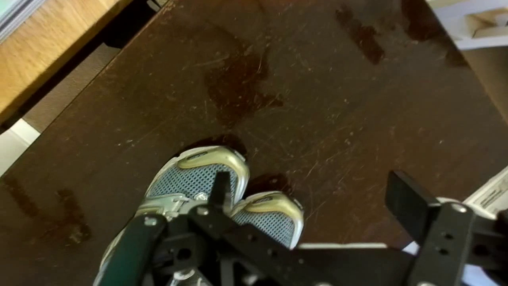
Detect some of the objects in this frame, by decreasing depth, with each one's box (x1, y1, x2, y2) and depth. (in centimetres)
gray mesh sneaker: [231, 191, 304, 249], 35.9 cm
gray mesh sneaker: [94, 146, 249, 284], 33.8 cm

